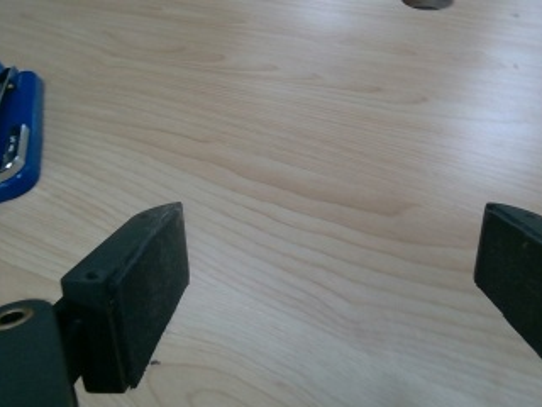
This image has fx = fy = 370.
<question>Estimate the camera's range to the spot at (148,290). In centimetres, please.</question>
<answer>7.8 cm.</answer>
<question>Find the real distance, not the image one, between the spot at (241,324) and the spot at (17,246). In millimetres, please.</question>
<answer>134 mm.</answer>
